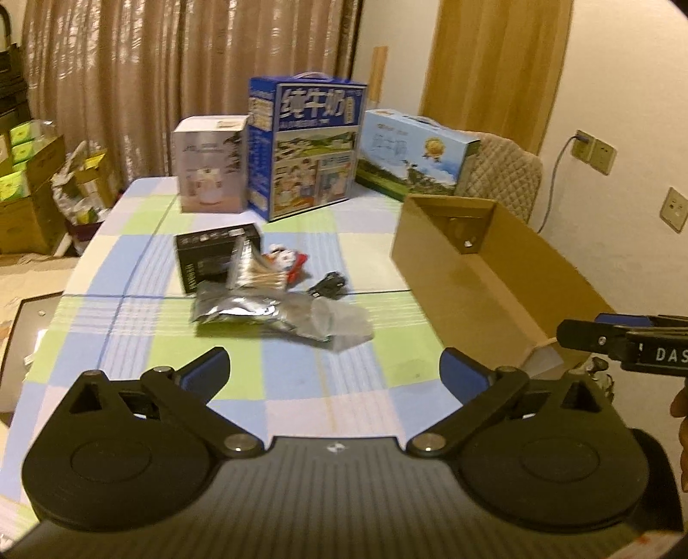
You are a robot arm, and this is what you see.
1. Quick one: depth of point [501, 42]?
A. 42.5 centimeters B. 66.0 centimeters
B. 66.0 centimeters
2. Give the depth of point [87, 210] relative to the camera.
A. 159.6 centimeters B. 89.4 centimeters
B. 89.4 centimeters
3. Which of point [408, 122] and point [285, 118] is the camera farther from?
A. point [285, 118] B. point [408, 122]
B. point [408, 122]
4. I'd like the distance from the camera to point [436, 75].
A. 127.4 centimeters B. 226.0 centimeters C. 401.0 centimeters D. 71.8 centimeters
D. 71.8 centimeters
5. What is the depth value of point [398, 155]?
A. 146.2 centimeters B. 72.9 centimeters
B. 72.9 centimeters
